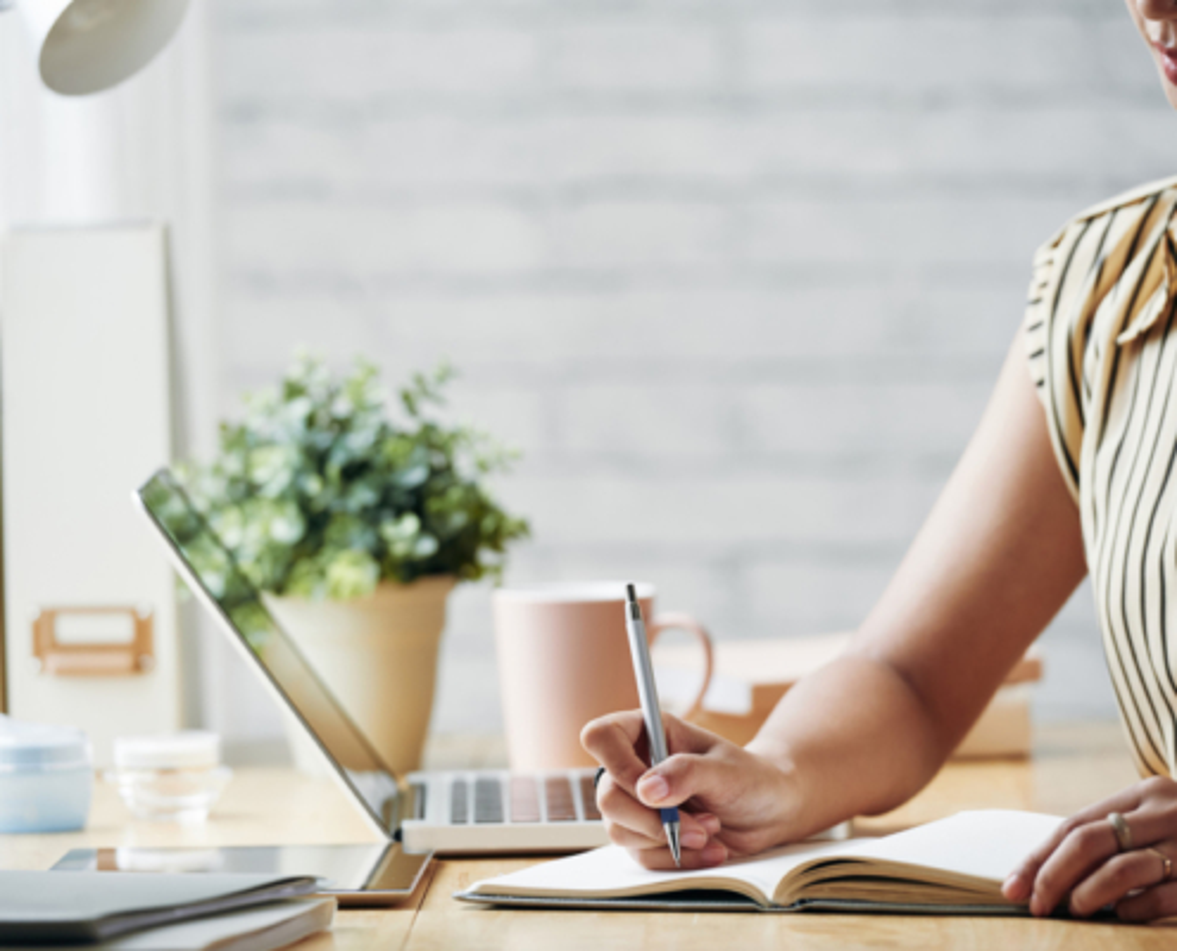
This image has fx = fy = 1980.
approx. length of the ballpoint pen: 130 mm
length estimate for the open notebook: 261 mm
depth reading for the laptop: 1074 mm
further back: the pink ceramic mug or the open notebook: the pink ceramic mug
